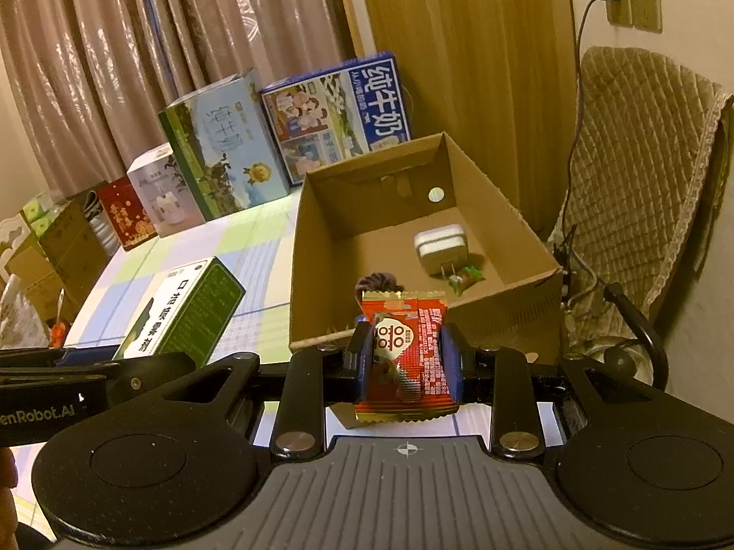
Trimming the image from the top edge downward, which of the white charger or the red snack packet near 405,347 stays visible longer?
The red snack packet
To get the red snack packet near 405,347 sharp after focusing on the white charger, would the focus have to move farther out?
No
